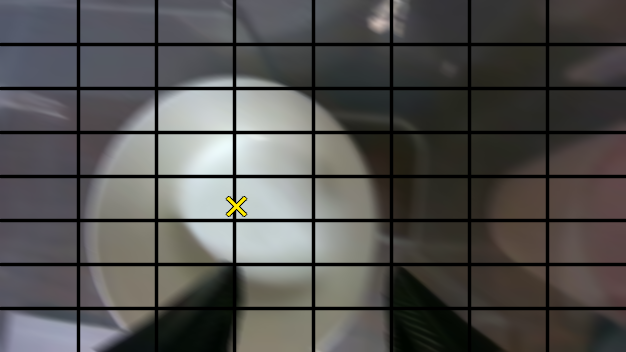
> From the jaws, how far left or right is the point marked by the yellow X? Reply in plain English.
Roughly 4.0 cm left for the point marked by the yellow X.
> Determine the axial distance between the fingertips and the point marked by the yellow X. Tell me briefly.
Something like 7.6 cm.
